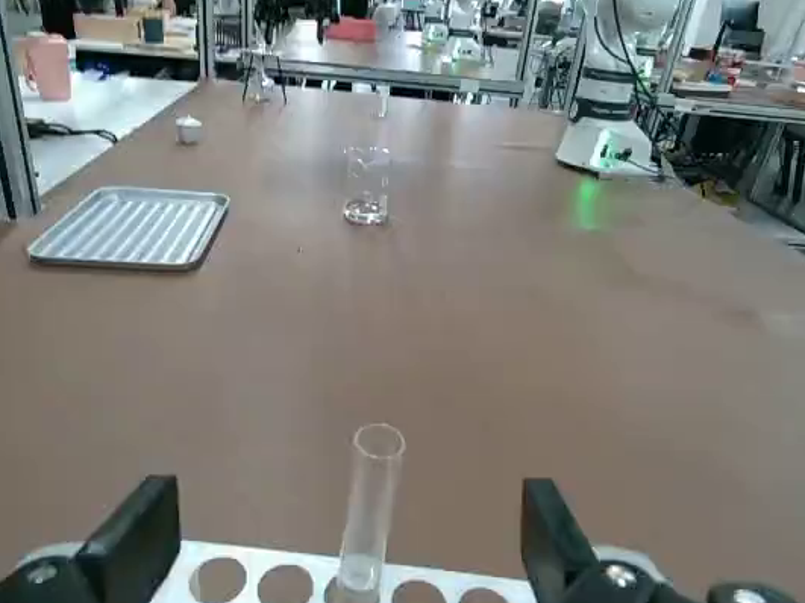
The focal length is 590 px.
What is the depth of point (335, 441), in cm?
46.7
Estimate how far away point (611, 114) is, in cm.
125.0
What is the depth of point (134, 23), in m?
2.49
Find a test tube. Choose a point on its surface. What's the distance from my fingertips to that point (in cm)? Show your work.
Where the fingertips would meet: at (353, 485), depth ≈ 15.6 cm
Test tube: at (379, 444), depth ≈ 21.9 cm
Ahead = object depth − fingertip depth = 21.9 − 15.6 = 6.3 cm
Right of the fingertips ≈ 0.6 cm
Down from the fingertips ≈ 0.5 cm
Straight-line distance = √(ahead² + right² + down²) = √(6.3² + 0.6² + 0.5²) = 6.3 cm
